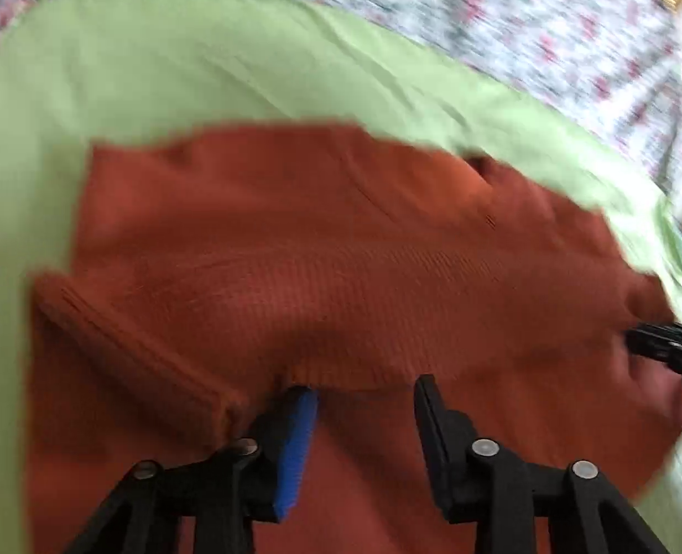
In this image, the depth of point <238, 57> is roughly 23.5 centimeters.
The camera sees the light green sheet at <161, 78> at a depth of 20.2 centimeters.
In camera coordinates, point <215, 74> has a depth of 22.1 centimeters.
